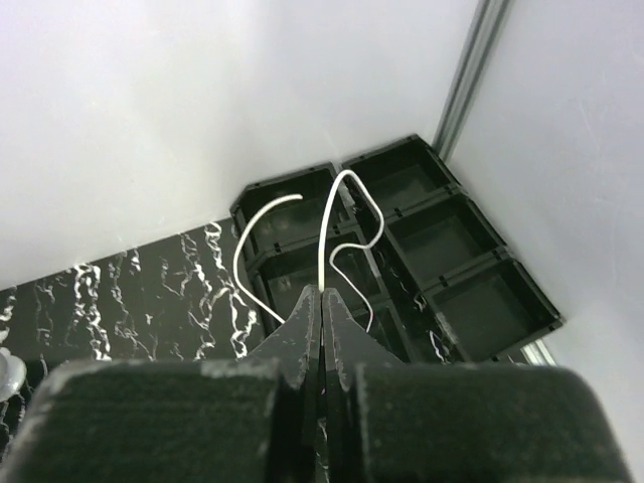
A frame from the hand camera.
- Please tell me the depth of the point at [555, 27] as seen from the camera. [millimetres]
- 418 millimetres
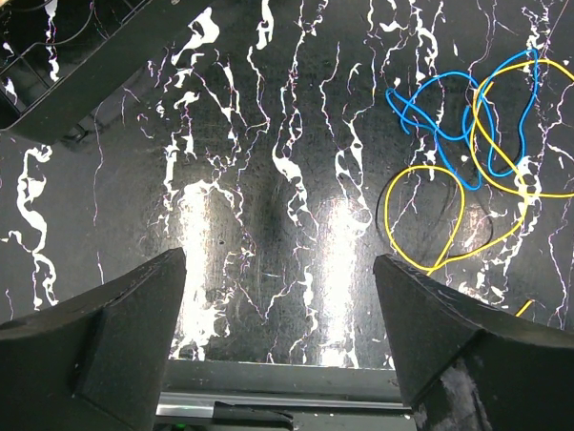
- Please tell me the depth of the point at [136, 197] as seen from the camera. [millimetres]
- 317 millimetres
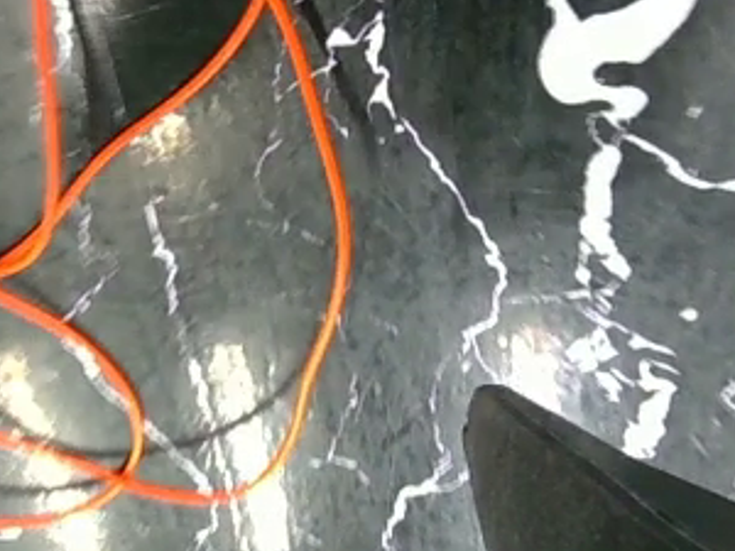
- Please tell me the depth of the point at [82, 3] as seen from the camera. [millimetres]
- 146 millimetres
